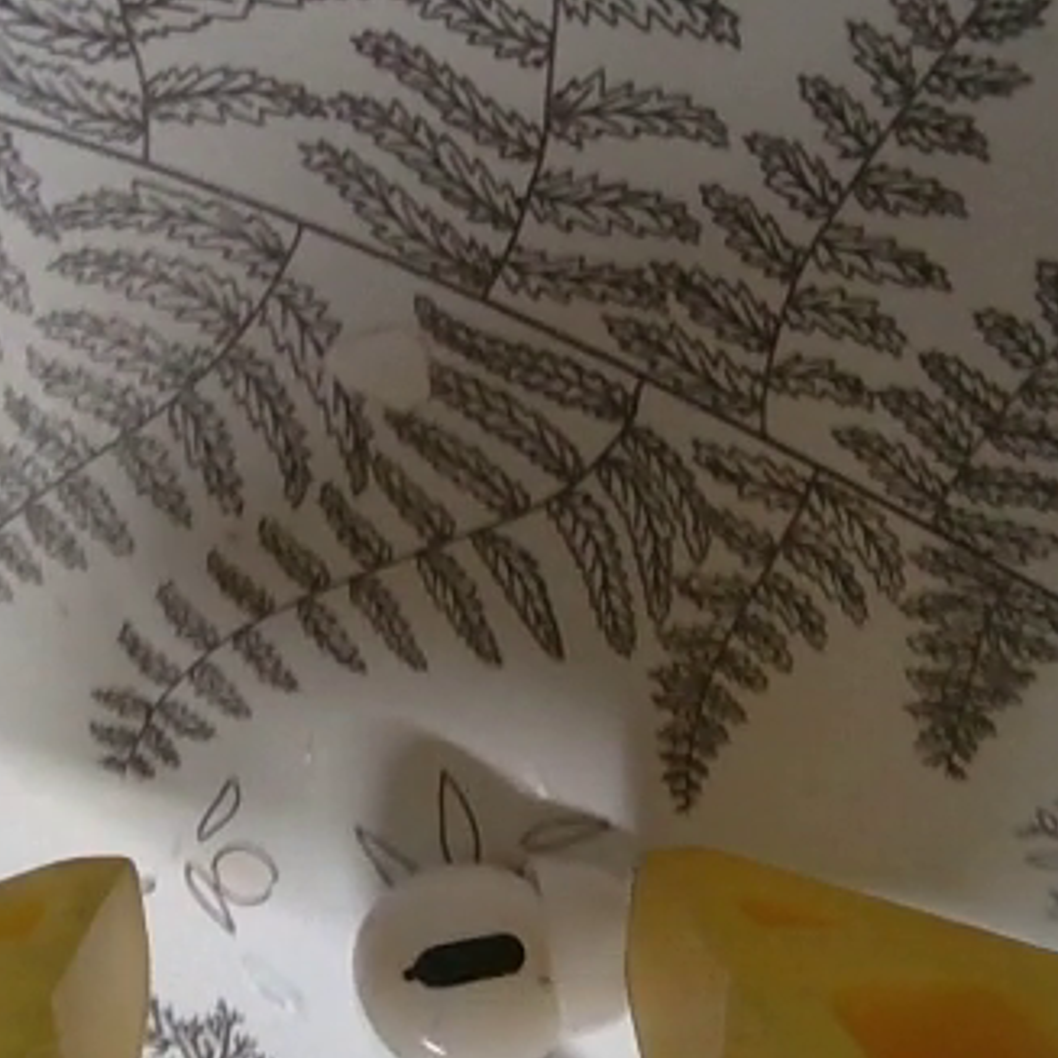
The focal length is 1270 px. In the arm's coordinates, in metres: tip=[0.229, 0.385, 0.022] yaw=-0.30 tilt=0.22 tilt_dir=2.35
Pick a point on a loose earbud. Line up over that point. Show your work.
Loose earbud: at (461, 972)
Where the gripper would land: (387, 910)
Gap right in the image ≈ 0.005 m
Gap up in the image ≈ -0.004 m
Image right, in the arm's axes = (cos(yaw), sin(yaw)) = (cos(-0.30), sin(-0.30)) = (0.955, -0.296)
Image up, in the arm's axes = (-sin(yaw), cos(yaw)) = (0.296, 0.955)
Move = gap right × image right + gap up × image up = 0.005 × (0.955, -0.296) + (-0.004) × (0.296, 0.955) = (0.004, -0.005) m
Goal = tip + move = (0.229, 0.385) + (0.004, -0.005) = (0.233, 0.380) m
Distance to move = √(0.004² + (-0.005)²) = 0.006 m
Lined up before the move (within 0.02 m)? 0.006 < 0.02, so yes
